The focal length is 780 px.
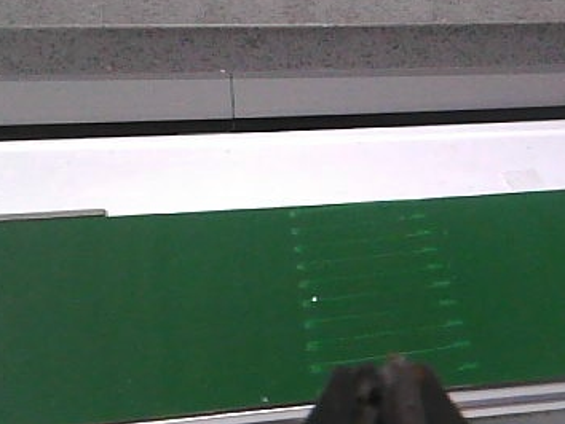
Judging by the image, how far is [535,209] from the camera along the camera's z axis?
0.47m

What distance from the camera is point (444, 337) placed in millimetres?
385

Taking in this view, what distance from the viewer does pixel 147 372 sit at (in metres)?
0.37

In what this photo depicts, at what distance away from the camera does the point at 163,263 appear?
0.43 m

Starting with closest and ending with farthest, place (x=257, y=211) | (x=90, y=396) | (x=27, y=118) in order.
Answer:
1. (x=90, y=396)
2. (x=257, y=211)
3. (x=27, y=118)

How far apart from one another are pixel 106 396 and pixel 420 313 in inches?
6.18

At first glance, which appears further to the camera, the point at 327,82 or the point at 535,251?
the point at 327,82

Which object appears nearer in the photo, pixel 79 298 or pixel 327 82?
pixel 79 298

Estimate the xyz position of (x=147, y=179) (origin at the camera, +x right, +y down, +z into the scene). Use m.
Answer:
(-0.102, -0.025, 0.617)

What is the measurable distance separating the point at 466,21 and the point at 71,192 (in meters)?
0.33

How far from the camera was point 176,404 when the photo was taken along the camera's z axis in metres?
0.36

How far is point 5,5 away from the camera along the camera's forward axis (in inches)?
24.89

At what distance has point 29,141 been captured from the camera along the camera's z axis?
66.0 cm

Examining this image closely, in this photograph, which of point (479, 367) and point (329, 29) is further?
point (329, 29)

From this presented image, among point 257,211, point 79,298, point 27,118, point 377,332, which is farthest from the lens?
point 27,118

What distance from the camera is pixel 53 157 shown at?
64.4cm

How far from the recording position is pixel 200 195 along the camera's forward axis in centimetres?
60.1

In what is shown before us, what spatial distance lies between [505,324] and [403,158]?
267 millimetres

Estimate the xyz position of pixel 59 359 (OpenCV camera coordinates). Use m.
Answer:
(-0.104, 0.070, 0.382)

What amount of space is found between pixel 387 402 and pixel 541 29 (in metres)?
0.57

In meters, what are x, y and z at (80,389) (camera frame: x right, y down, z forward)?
(-0.091, 0.081, 0.368)

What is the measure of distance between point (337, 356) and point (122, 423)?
102 mm

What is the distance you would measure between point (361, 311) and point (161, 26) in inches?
12.19
